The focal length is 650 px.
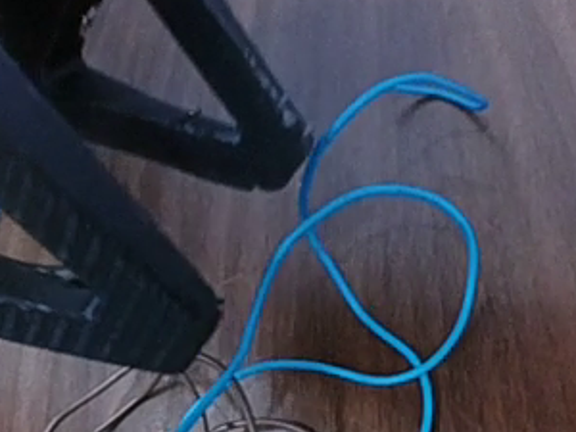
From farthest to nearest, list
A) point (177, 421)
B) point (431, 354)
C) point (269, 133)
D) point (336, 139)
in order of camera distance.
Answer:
point (336, 139) > point (177, 421) > point (431, 354) > point (269, 133)

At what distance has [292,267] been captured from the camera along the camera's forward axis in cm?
18.1

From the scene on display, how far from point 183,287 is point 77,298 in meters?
0.02

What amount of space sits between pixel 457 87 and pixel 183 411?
122 millimetres

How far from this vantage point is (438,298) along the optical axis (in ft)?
0.51

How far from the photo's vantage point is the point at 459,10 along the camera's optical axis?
7.92 inches

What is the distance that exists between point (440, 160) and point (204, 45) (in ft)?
0.27

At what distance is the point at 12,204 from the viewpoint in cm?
7.1

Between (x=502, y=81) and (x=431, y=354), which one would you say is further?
(x=502, y=81)

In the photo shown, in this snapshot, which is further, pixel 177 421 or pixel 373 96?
pixel 373 96

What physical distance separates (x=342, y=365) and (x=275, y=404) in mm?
20

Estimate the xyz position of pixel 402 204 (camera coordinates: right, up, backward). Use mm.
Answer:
(31, 3, -175)

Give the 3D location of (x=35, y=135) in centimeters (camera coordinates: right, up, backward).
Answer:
(-2.8, 0.9, -6.9)

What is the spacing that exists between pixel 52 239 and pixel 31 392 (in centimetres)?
15.2

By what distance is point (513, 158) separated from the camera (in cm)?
16.6

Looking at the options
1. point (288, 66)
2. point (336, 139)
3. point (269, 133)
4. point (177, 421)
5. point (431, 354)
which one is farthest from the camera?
point (288, 66)

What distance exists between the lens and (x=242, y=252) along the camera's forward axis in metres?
0.19

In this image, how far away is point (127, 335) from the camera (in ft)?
0.28

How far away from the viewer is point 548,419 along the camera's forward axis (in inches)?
5.11

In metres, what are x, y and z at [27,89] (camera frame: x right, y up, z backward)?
(-0.030, 0.014, -0.070)

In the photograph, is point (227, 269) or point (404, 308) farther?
point (227, 269)

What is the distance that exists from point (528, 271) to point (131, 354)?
101mm

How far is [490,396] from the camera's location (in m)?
0.14
